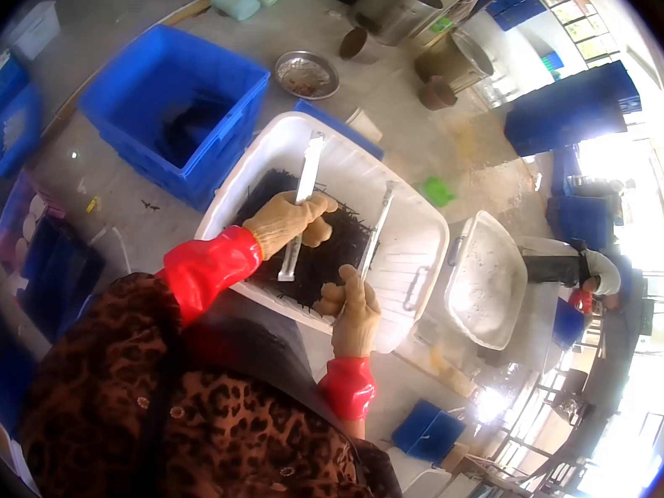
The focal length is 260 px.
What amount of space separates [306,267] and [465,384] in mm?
1636

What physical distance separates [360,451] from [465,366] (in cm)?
176.0

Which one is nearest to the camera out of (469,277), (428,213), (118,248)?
(428,213)

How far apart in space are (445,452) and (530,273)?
1.40 meters

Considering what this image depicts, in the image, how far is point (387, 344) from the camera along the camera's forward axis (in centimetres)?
73.9

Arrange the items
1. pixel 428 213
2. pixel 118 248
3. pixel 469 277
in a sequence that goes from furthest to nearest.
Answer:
1. pixel 469 277
2. pixel 118 248
3. pixel 428 213

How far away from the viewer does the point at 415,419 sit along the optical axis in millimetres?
1365

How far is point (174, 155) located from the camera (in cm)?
74.8

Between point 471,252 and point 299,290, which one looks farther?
point 471,252

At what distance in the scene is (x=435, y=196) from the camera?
140.0cm

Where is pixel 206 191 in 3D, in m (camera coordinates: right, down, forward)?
(-0.443, -0.207, 0.824)

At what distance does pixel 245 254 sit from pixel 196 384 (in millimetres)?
210

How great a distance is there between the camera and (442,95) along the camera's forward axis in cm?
153.4

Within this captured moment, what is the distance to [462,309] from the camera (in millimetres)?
1177

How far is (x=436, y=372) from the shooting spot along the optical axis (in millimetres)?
1520

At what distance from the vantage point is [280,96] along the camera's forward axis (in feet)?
4.30

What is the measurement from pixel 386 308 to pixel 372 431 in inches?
47.65

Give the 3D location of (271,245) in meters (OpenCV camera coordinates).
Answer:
(-0.087, -0.005, 0.370)

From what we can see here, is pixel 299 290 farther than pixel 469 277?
No

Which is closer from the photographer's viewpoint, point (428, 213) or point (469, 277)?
point (428, 213)

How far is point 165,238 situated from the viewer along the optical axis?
1.05 meters

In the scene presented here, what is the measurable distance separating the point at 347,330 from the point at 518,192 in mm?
2695

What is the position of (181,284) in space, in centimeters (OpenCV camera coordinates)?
(-19.7, 4.6, 29.5)
